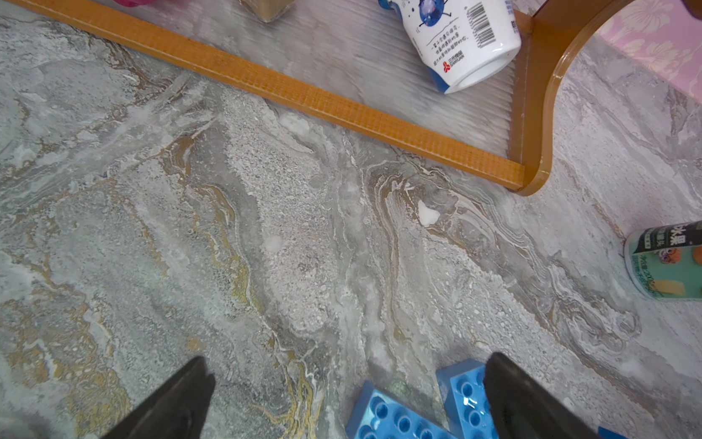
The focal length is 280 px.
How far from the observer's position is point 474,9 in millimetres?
193

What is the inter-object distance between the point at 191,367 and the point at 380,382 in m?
0.146

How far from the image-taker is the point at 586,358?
0.796ft

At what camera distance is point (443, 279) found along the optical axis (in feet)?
0.749

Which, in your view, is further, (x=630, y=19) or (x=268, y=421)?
(x=630, y=19)

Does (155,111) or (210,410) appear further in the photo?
(155,111)

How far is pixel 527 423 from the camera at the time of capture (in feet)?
0.252

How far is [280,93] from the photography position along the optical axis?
0.699ft

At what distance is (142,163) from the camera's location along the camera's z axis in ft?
0.637

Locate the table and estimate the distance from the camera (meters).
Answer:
(253,221), 0.204 meters

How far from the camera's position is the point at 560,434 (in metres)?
0.065

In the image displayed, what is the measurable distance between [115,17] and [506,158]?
1.094 ft

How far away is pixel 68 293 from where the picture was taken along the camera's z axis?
169 millimetres

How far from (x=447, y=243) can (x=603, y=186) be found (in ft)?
0.643

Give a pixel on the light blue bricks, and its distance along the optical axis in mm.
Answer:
(404, 430), 176 mm

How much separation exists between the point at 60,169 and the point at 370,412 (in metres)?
0.245

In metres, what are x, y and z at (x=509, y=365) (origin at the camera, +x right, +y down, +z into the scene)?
(0.047, 0.041, 0.086)

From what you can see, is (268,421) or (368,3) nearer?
(268,421)

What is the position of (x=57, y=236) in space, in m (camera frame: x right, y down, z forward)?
(-0.182, 0.010, 0.174)
